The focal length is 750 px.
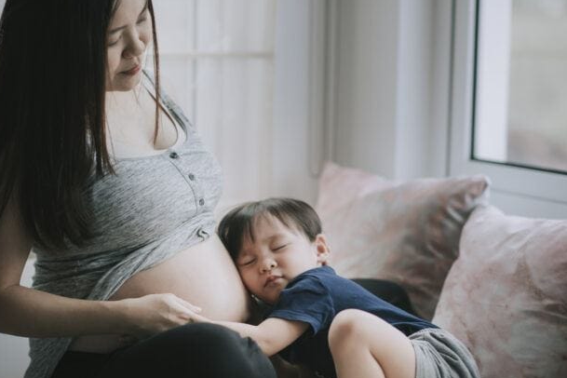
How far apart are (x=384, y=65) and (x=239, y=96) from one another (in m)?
0.46

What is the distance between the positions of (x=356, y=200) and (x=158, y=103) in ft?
2.29

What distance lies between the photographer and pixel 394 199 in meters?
1.89

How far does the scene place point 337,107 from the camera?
257cm

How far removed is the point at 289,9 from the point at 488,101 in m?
0.70

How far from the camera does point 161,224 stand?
1379 mm

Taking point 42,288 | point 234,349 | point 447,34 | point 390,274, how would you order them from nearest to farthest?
point 234,349, point 42,288, point 390,274, point 447,34

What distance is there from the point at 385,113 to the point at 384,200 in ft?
1.67

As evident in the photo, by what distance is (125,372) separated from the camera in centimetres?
121

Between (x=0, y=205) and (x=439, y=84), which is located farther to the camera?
(x=439, y=84)

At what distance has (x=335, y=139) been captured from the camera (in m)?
2.59

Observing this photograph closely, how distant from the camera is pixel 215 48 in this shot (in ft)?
7.36

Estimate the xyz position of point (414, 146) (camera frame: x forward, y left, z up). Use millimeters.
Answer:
(2358, -411, 133)

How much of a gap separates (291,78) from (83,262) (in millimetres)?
1275

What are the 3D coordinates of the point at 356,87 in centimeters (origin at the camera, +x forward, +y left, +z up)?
(248, -24, 33)

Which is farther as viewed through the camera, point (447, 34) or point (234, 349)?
point (447, 34)

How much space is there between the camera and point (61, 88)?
126cm

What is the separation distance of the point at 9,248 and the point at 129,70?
1.23 feet

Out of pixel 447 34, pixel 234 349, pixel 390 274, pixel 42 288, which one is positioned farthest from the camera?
pixel 447 34

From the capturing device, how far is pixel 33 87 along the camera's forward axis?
49.4 inches

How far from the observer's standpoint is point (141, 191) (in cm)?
135

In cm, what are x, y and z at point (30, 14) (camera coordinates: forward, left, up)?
(125, 43, 29)
